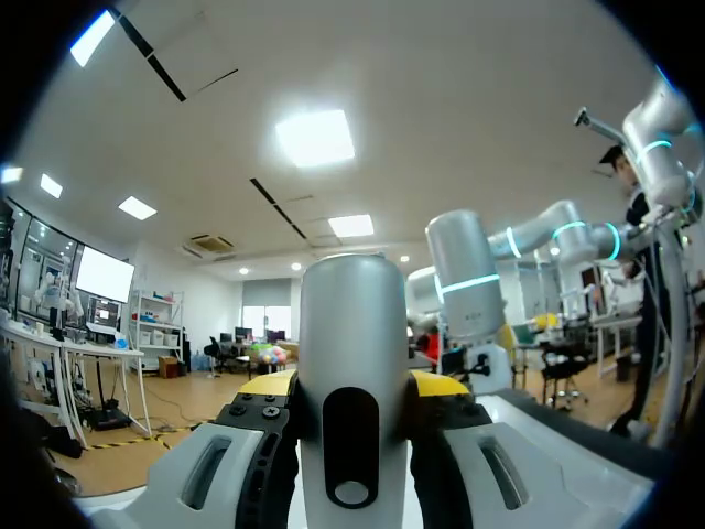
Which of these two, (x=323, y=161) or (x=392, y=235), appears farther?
(x=392, y=235)

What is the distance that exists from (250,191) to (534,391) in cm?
411.9

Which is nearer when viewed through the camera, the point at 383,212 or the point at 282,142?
the point at 282,142

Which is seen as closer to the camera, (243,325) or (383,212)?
(383,212)

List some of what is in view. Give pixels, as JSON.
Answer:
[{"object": "probe", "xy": [353, 365]}]

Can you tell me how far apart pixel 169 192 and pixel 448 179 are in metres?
3.52

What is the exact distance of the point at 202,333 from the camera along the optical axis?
14.457 feet

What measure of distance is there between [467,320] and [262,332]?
5.79m

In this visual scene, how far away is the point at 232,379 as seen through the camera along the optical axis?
12.341ft

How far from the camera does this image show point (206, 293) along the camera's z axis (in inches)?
186.15

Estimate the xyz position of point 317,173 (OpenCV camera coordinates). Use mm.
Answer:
(-437, -1076, 2352)

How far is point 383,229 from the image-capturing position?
12.279 ft

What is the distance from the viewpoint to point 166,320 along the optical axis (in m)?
3.58

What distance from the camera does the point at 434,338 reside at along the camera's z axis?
4.06 meters

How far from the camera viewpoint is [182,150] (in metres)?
1.60

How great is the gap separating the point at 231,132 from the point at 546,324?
5599 millimetres

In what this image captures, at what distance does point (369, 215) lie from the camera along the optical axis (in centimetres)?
329.4

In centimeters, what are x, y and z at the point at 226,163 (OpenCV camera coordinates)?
(-137.2, -113.7, 196.2)
